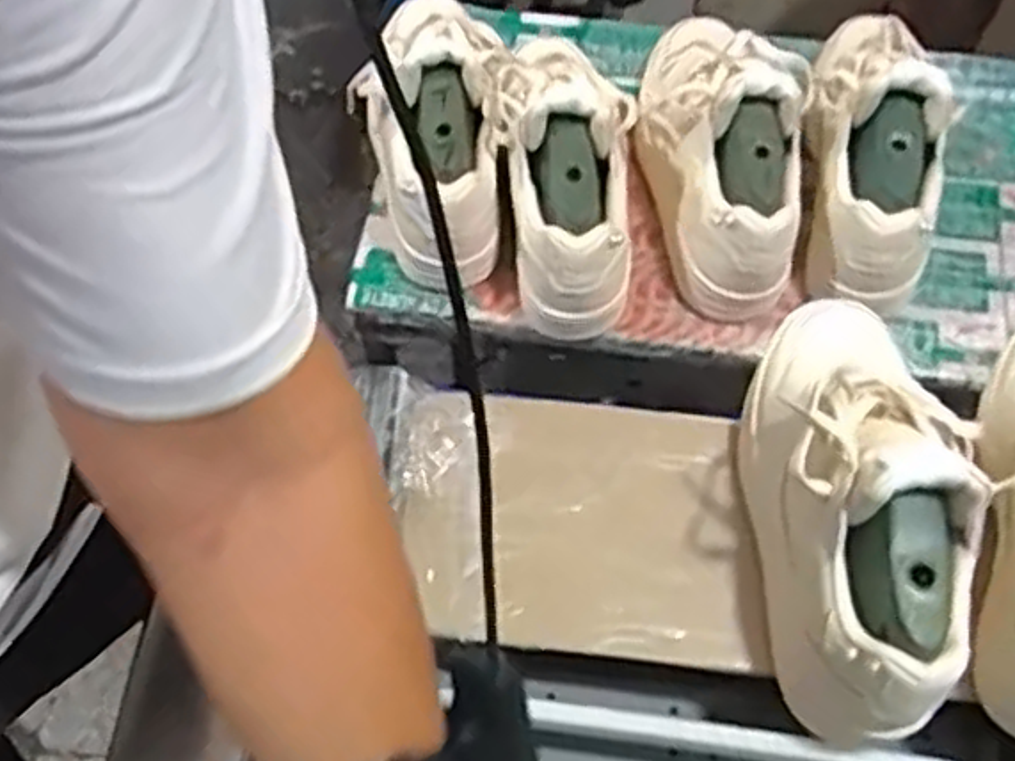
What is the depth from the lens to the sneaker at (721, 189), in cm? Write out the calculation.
Edges: (719, 20), (708, 319)
True size parallel to the image plane ~ 22.2 cm
Size in pixels = sqrt((719 - 708)**2 + (319 - 20)**2) = 299 px
Focal length ~ 1060 px
Depth = focal length * true size / size in pixels = 1060 * 22.2 / 299 = 78.7 cm
